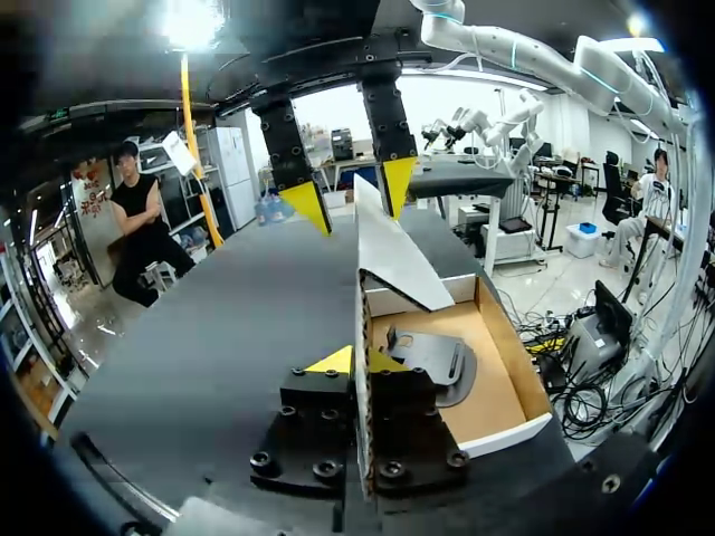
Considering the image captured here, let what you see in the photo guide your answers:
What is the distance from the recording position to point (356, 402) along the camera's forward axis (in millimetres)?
80

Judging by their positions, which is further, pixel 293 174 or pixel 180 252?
pixel 180 252

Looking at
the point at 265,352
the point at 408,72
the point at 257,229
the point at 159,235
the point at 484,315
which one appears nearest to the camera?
the point at 484,315

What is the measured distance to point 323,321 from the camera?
29.7 cm

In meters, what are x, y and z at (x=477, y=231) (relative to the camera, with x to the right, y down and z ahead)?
(1.000, -0.262, 1.815)

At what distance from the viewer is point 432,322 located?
0.245m

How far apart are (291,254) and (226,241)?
358 mm

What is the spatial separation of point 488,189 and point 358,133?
3822mm

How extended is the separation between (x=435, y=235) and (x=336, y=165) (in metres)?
4.107

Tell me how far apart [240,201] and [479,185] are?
3.933m

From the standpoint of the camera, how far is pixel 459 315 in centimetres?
24.4

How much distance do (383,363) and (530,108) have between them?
5.013ft

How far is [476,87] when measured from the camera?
3.493m

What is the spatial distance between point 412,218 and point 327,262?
0.294m

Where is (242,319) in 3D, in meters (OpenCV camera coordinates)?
(-0.175, 0.086, 0.317)

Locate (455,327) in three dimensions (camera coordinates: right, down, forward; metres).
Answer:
(0.102, 0.070, 0.231)

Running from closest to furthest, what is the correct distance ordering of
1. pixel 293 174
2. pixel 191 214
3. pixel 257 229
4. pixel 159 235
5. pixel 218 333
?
pixel 293 174, pixel 218 333, pixel 257 229, pixel 159 235, pixel 191 214

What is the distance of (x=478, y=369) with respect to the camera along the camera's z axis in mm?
180

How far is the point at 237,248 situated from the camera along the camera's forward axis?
2.027 ft

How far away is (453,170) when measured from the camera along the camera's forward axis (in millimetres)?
1458

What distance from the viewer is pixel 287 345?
262 mm

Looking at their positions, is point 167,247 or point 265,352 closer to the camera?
point 265,352
